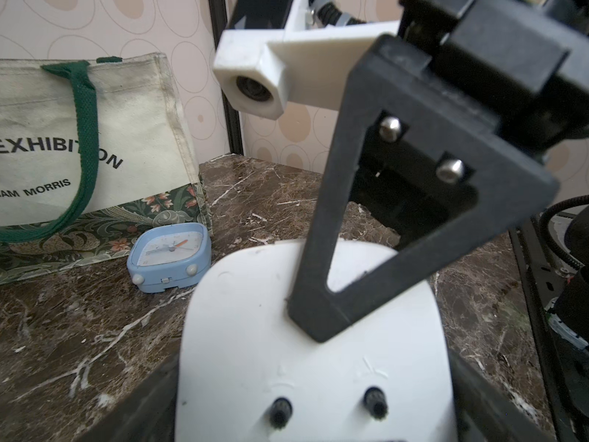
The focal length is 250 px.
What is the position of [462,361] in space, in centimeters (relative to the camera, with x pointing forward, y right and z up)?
(7.8, 5.7, -4.4)

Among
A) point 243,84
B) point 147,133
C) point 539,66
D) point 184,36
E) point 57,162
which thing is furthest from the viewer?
point 184,36

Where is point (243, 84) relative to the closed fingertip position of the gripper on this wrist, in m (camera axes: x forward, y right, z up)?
(0.030, -0.033, 0.114)

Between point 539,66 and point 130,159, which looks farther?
point 130,159

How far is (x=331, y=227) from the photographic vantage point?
0.07 meters

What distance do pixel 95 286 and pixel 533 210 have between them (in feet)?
1.39

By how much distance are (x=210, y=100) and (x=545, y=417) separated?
32.69 inches

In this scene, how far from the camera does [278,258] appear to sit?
0.282 feet

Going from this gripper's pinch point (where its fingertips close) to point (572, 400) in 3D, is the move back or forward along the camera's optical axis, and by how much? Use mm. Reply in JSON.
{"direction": "forward", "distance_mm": 92}

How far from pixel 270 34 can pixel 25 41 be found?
0.54 metres

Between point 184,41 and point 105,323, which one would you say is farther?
point 184,41

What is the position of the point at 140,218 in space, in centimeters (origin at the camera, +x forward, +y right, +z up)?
(35.3, -20.6, 0.3)

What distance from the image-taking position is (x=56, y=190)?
0.29 metres

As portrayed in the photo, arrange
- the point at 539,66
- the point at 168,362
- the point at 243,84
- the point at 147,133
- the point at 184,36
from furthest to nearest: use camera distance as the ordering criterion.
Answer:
the point at 184,36 → the point at 147,133 → the point at 243,84 → the point at 168,362 → the point at 539,66

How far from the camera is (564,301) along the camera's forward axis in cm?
23.4

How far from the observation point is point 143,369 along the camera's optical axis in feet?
0.80

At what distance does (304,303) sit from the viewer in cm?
7.6

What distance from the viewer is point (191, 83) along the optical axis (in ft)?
2.15

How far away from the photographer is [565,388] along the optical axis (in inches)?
7.73

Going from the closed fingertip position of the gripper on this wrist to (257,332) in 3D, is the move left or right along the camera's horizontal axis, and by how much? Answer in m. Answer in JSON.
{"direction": "left", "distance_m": 0.020}

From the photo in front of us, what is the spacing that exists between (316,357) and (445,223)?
0.174 ft

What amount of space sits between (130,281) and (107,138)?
0.17 meters

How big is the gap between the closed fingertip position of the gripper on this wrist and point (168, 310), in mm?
260

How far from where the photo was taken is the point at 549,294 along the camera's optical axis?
0.28m

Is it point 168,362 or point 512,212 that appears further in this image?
point 168,362

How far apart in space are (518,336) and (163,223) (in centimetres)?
46.4

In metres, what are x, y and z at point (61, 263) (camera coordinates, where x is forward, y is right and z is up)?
(0.366, -0.318, -0.054)
